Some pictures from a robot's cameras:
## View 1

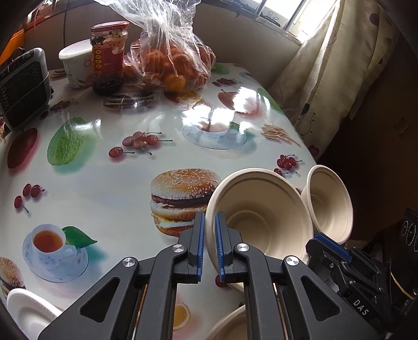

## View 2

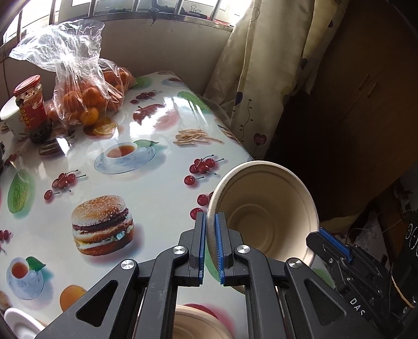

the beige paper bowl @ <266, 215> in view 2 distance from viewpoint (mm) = 184
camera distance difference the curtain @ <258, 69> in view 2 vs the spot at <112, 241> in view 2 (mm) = 203
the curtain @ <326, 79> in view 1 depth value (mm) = 305
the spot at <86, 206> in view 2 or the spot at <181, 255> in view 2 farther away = spot at <86, 206> in view 2
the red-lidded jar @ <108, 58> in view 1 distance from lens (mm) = 165
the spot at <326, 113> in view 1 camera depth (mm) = 368
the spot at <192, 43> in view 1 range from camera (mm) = 237
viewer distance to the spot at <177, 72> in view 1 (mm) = 244
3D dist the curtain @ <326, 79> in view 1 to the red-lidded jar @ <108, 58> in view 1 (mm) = 529
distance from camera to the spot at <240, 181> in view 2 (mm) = 159
